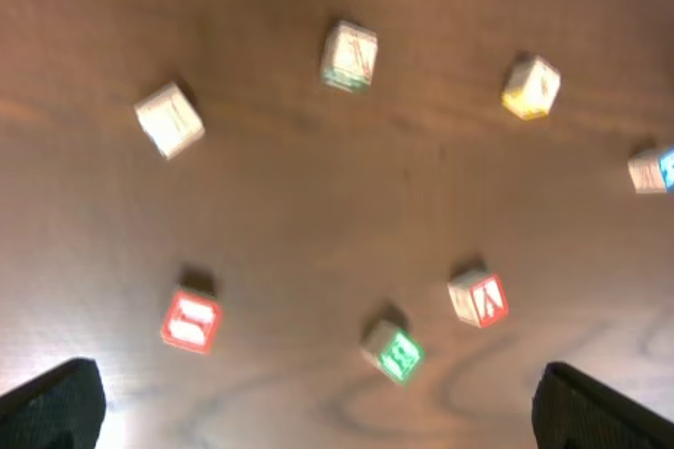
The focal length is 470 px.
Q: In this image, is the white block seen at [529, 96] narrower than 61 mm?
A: Yes.
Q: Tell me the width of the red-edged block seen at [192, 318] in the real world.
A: 32 mm.
